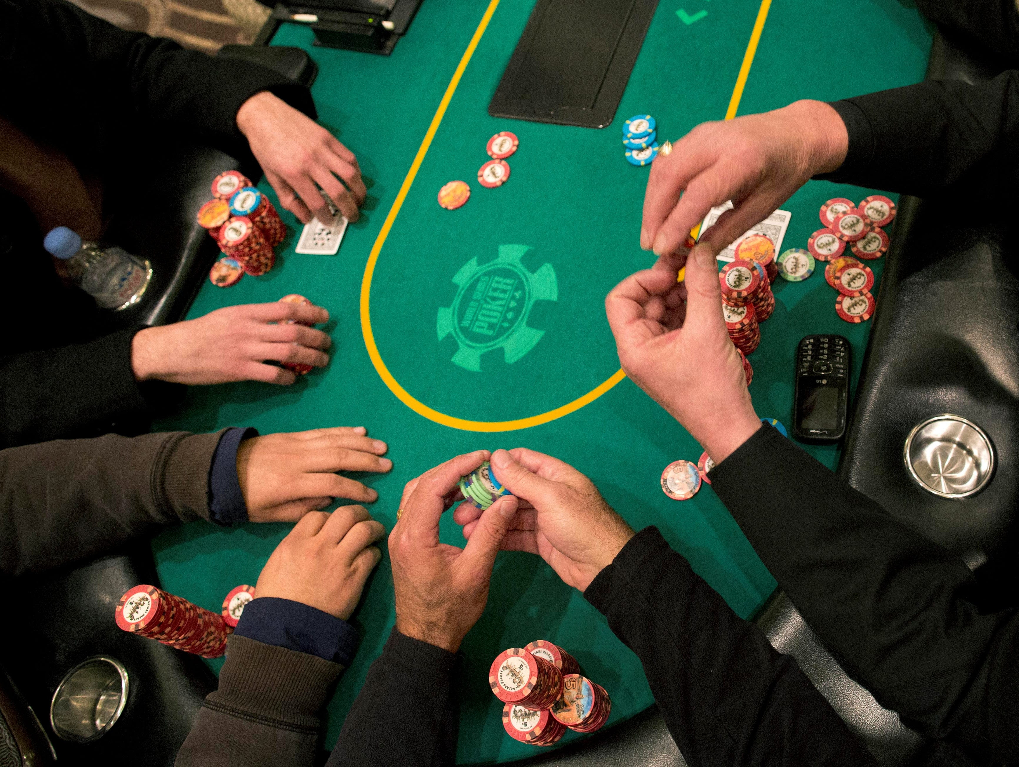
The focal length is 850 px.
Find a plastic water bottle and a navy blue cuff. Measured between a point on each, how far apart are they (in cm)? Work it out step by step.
Plastic water bottle: at (100, 269), depth ≈ 93.6 cm
Navy blue cuff: at (298, 628), depth ≈ 67.6 cm
Difference across the image ≈ 42.5 cm
Depth difference = 93.6 - 67.6 = 26.0 cm
Distance = √(difference across the image² + depth difference²) = √(42.5² + 26.0²) = 49.8 cm
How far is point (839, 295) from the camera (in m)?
0.696
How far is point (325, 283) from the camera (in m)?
0.875
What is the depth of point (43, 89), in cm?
92.3
